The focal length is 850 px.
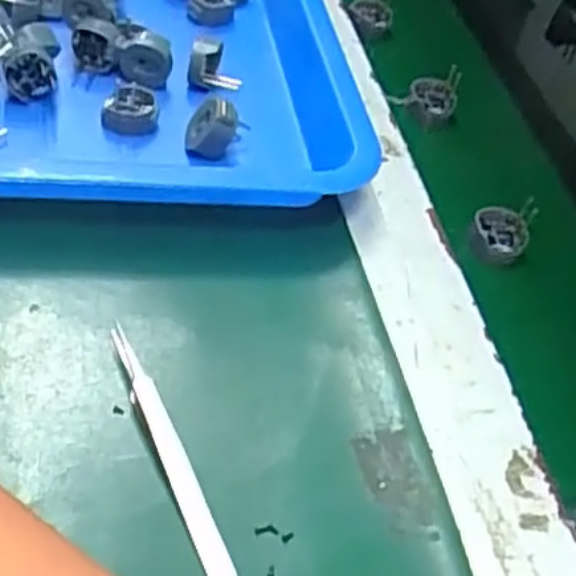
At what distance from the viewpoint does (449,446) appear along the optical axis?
0.336 m

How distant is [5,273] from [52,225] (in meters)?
0.035

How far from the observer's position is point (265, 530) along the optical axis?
0.292 metres

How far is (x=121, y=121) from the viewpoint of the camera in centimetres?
42.5

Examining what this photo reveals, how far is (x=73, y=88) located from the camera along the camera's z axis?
1.500 feet

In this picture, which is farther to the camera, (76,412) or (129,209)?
(129,209)

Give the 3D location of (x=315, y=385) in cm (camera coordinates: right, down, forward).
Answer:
(1.0, 3.9, 34.2)

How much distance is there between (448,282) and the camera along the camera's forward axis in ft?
1.328

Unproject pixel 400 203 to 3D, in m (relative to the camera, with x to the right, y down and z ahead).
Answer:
(0.055, -0.042, 0.442)

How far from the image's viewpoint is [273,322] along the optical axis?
36.3 cm

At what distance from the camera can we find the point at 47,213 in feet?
1.259

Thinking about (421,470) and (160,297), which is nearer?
(421,470)

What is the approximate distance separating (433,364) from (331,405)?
58 millimetres

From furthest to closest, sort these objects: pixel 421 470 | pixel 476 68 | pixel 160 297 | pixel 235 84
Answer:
pixel 476 68, pixel 235 84, pixel 160 297, pixel 421 470

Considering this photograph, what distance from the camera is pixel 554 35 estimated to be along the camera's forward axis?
63.7 cm

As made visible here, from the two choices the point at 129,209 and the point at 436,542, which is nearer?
the point at 436,542

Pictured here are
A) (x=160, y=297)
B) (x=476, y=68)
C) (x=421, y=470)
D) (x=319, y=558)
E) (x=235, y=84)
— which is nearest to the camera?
(x=319, y=558)

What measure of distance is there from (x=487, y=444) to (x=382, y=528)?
66 millimetres

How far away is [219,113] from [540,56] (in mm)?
991

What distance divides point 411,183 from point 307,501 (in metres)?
0.208

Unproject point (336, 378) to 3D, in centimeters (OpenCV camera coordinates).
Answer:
(1.9, 3.6, 34.5)

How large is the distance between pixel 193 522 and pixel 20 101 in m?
0.255

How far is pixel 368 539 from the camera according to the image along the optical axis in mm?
295
